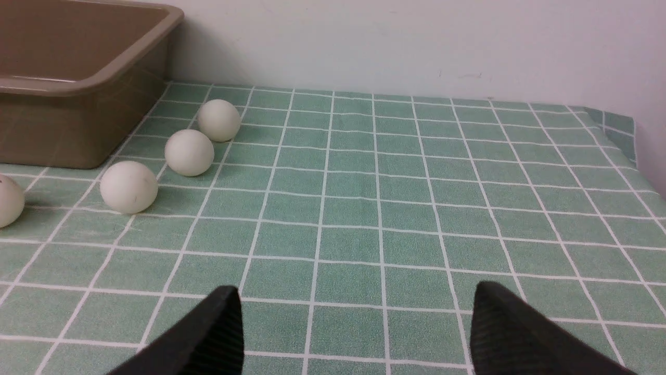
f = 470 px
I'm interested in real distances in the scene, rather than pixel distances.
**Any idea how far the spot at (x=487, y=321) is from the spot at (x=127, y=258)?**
11.3 inches

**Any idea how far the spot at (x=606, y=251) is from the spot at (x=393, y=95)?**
12.0 inches

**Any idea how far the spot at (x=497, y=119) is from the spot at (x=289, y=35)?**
10.1 inches

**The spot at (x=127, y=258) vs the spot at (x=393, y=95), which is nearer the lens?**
the spot at (x=127, y=258)

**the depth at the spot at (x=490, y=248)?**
14.3 inches

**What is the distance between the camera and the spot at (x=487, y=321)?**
4.2 inches

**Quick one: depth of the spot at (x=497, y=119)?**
21.5 inches

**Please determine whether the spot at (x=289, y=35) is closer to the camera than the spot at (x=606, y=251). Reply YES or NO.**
NO

